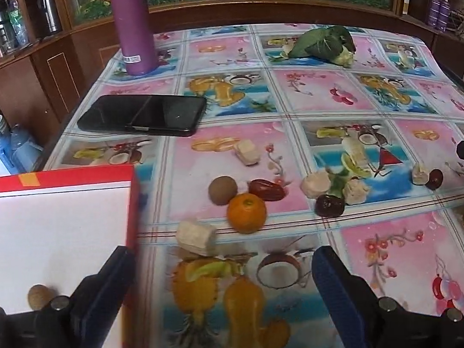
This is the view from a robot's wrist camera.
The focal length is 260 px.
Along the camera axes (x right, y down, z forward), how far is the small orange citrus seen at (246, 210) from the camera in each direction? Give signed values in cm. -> (1.8, 2.4, 19.4)
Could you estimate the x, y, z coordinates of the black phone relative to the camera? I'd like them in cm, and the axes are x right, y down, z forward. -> (-9.2, -8.1, 31.5)
